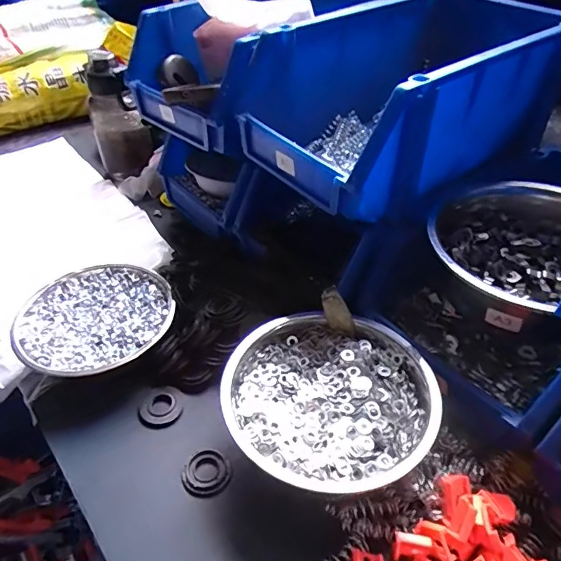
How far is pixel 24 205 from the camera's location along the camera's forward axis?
0.887 meters

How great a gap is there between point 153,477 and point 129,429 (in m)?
0.063

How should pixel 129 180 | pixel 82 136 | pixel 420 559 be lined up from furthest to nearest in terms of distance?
pixel 82 136, pixel 129 180, pixel 420 559

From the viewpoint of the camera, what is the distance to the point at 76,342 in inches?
19.57

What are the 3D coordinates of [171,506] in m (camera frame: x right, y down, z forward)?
(-0.097, 0.200, 0.408)

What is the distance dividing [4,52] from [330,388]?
43.98 inches

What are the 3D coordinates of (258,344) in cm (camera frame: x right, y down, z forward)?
(-2.2, 6.4, 46.8)

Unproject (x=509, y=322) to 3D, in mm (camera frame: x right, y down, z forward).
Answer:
(204, 37, 411)

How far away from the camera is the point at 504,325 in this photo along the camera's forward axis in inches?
16.34

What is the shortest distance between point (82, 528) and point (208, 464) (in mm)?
627

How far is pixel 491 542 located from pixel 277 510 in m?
0.175

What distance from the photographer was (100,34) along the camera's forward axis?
1278 millimetres

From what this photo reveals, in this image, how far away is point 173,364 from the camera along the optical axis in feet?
1.645

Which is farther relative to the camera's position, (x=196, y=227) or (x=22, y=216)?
(x=22, y=216)

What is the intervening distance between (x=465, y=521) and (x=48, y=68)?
3.831 ft

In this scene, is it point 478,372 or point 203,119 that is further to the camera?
point 203,119

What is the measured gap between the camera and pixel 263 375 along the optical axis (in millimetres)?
438

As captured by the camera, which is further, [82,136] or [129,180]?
[82,136]

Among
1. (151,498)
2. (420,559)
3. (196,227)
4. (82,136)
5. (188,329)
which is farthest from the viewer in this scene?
(82,136)

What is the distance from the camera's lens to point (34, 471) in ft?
2.912

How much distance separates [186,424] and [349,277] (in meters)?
0.224

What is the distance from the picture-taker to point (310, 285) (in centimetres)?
53.2

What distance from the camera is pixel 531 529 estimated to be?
378 mm
